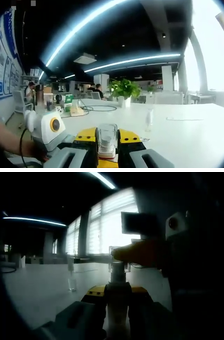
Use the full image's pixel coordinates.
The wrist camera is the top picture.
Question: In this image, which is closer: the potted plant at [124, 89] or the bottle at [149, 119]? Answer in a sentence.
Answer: For the potted plant at [124, 89] versus the bottle at [149, 119], closer to the camera is the bottle.

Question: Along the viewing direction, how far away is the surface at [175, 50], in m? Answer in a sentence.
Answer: Measured from the camera, the surface at [175, 50] is 2.86 metres away.

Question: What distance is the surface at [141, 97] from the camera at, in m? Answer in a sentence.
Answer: The range from the camera to the surface at [141, 97] is 3.34 metres.

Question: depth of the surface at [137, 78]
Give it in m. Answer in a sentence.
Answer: From where the picture was taken, the surface at [137, 78] is about 5.75 metres away.

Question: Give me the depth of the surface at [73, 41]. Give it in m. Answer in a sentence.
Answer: The surface at [73, 41] lies at roughly 2.70 metres from the camera.

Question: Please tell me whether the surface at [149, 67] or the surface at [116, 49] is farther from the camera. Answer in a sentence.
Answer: Between the surface at [149, 67] and the surface at [116, 49], the more distant from the lens is the surface at [149, 67].

